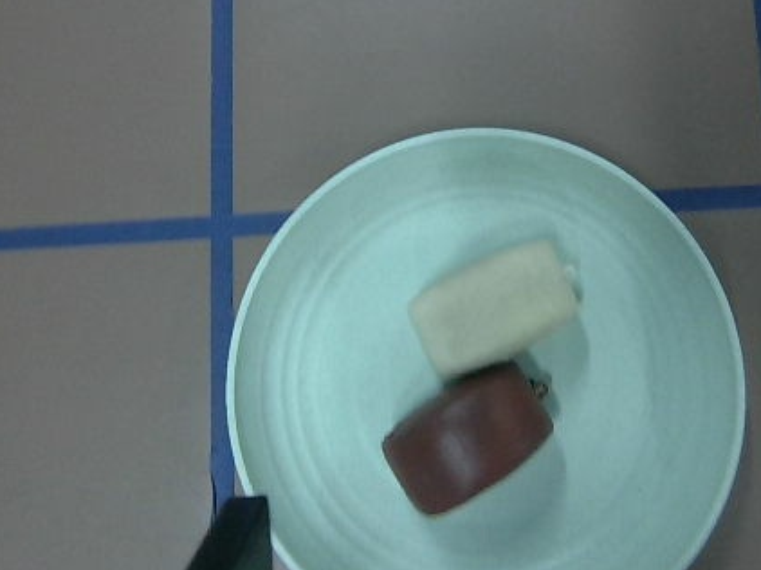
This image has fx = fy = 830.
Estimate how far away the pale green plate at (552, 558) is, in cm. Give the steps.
Actual size ≈ 19.9 cm
Opposite edges: (228, 386), (743, 386)
Apparent size = 743 - 228 = 515 px
Depth = focal length · actual size / apparent size = 830 · 19.9 / 515 = 32.1 cm
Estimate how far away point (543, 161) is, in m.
0.339
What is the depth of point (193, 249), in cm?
36.1
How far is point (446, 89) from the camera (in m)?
0.366
